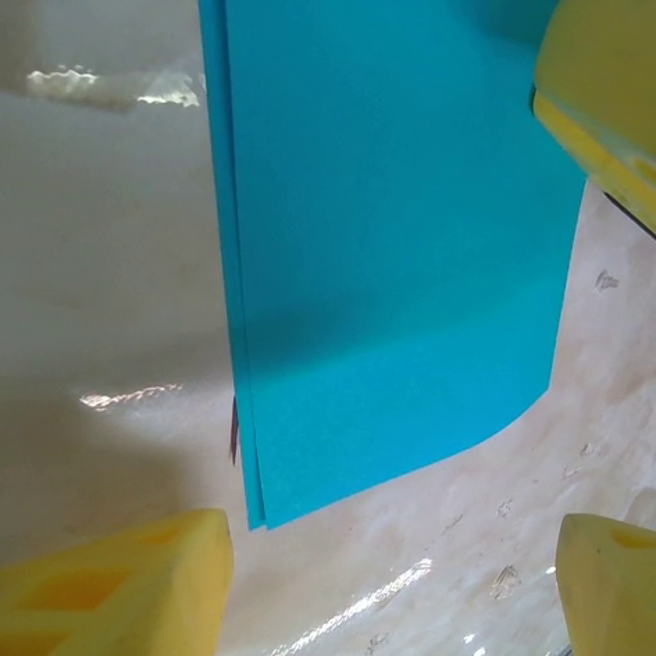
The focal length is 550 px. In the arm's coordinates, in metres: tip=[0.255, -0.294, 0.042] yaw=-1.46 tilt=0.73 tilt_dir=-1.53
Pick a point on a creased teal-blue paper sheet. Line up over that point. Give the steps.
Creased teal-blue paper sheet: pixel (398, 198)
Spot straight below the gripper: (306, 456)
Gap right in the image: about 0.025 m
Gap up in the image: about 0.049 m
Image right, in the arm's axes = (cos(yaw), sin(yaw)) = (cos(-1.46), sin(-1.46)) = (0.111, -0.994)
Image up, in the arm's axes = (-sin(yaw), cos(yaw)) = (0.994, 0.111)
Move = gap right * image right + gap up * image up = 0.025 * (0.111, -0.994) + 0.049 * (0.994, 0.111) = (0.051, -0.019) m
Goal = tip + move = (0.255, -0.294) + (0.051, -0.019) = (0.306, -0.313) m
Length of the move = sqrt(0.051^2 + (-0.019)^2) = 0.054 m
Lined up to begin with (within 0.02 m)? 0.054 >= 0.02, so no
